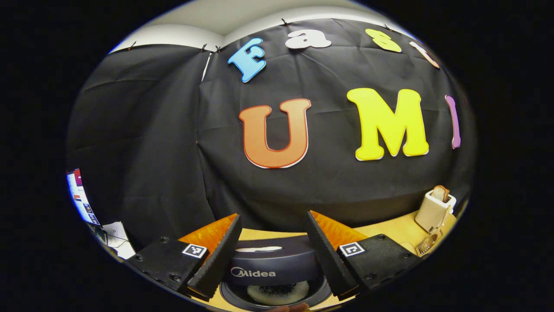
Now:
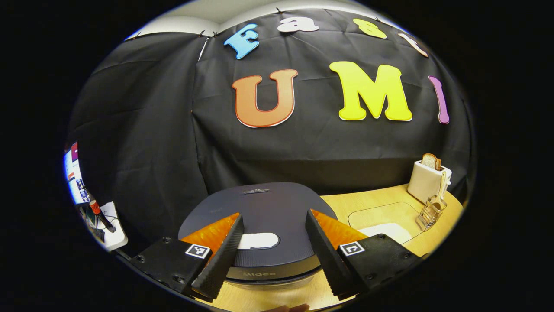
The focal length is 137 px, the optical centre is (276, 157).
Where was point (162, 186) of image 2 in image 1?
[171, 217]
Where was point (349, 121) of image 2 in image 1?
[366, 162]
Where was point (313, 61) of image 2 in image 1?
[327, 87]
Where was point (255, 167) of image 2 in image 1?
[266, 206]
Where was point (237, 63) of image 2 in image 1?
[243, 88]
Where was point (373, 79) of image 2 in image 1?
[393, 110]
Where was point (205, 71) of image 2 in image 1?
[210, 96]
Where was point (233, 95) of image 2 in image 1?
[241, 128]
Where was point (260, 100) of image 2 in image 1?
[270, 137]
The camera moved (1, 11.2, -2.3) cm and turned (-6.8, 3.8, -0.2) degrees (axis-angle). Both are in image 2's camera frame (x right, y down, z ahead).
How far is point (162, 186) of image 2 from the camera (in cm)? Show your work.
Same point in image 1: (171, 217)
Lens distortion: too large to triangulate
Estimated depth ≈ 47.7 cm
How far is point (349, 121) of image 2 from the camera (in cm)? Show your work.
Same point in image 1: (366, 162)
Lens distortion: too large to triangulate
Estimated depth ≈ 40.7 cm
